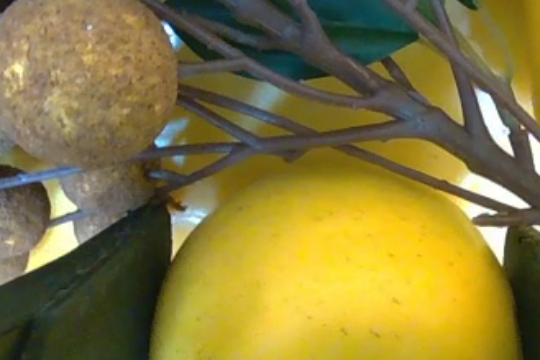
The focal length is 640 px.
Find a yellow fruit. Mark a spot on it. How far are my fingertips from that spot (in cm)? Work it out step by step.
Where the fingertips would meet: at (340, 230), depth ≈ 14.9 cm
Yellow fruit: at (338, 288), depth ≈ 10.8 cm
Forward = object depth - fingertip depth = 10.8 - 14.9 = -4.1 cm
Right of the fingertips ≈ 0.0 cm
Down from the fingertips ≈ 0.5 cm
Total distance = √(forward² + right² + down²) = √((-4.1)² + 0.0² + 0.5²) = 4.1 cm
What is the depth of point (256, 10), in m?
0.108
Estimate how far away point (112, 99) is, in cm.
8.8
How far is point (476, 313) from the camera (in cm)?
11.3
